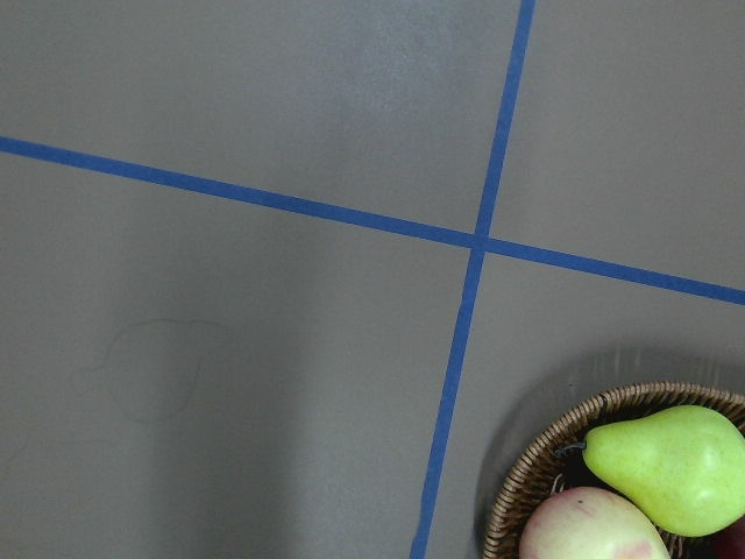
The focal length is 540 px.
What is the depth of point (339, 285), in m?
0.363
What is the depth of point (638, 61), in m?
0.380
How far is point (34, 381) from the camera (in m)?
0.350
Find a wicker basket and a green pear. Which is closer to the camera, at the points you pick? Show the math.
Wicker basket: at (539, 474), depth ≈ 34.9 cm
Green pear: at (676, 460), depth ≈ 30.8 cm
Compare the depths: 30.8 < 34.9
Closer: green pear
